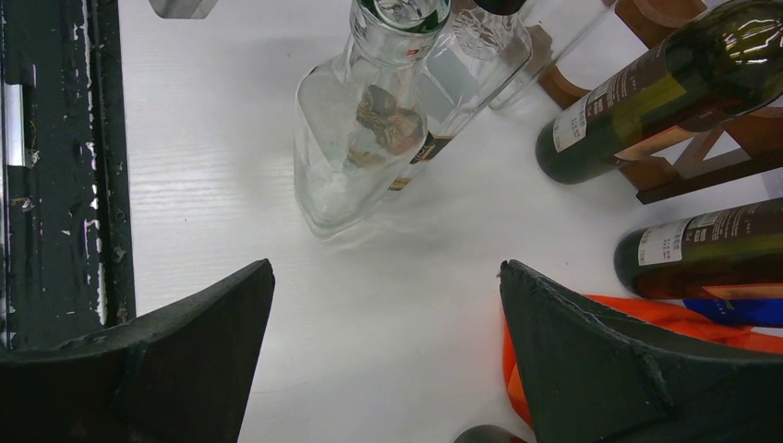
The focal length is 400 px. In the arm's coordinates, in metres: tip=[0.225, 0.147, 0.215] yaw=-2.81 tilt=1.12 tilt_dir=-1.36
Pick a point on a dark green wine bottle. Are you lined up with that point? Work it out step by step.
Dark green wine bottle: pixel (705, 78)
Where the gripper would land, going straight down: (328, 293)
Offset right in the image ≈ 0.219 m
Offset up in the image ≈ 0.132 m
Image right, in the arm's axes = (cos(yaw), sin(yaw)) = (cos(-2.81), sin(-2.81)) = (-0.946, -0.326)
Image up, in the arm's axes = (-sin(yaw), cos(yaw)) = (0.326, -0.946)
Move = offset right × image right + offset up × image up = 0.219 × (-0.946, -0.326) + 0.132 × (0.326, -0.946) = (-0.164, -0.196) m
Goal = tip + move = (0.225, 0.147) + (-0.164, -0.196) = (0.061, -0.049) m
Distance to move = √((-0.164)² + (-0.196)²) = 0.256 m
Lined up (within 0.02 m)? 0.256 ≥ 0.02, so no
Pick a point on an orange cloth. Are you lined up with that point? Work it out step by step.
Orange cloth: pixel (667, 316)
Where the gripper would land, going straight down: (328, 293)
Offset right in the image ≈ 0.332 m
Offset up in the image ≈ -0.019 m
Image right, in the arm's axes = (cos(yaw), sin(yaw)) = (cos(-2.81), sin(-2.81)) = (-0.946, -0.326)
Image up, in the arm's axes = (-sin(yaw), cos(yaw)) = (0.326, -0.946)
Move = offset right × image right + offset up × image up = 0.332 × (-0.946, -0.326) + (-0.019) × (0.326, -0.946) = (-0.320, -0.090) m
Goal = tip + move = (0.225, 0.147) + (-0.320, -0.090) = (-0.095, 0.057) m
Distance to move = √((-0.320)² + (-0.090)²) = 0.332 m
Lined up (within 0.02 m)? 0.332 ≥ 0.02, so no
